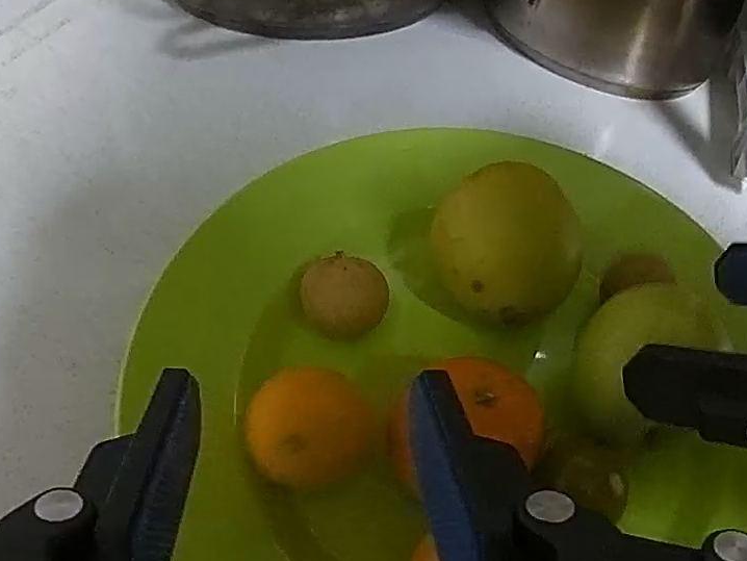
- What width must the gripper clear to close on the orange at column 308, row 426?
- approximately 0.033 meters
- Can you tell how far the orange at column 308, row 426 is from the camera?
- approximately 0.153 meters
